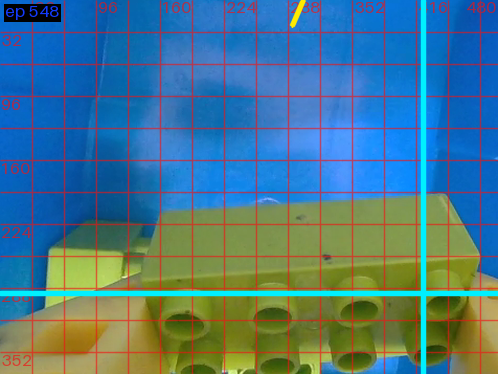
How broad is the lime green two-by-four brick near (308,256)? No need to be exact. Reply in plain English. The true width of the lime green two-by-four brick near (308,256) is 35 mm.
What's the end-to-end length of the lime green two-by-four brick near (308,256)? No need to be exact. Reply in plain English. In the real world, the longest dimension of the lime green two-by-four brick near (308,256) is about 62 mm.
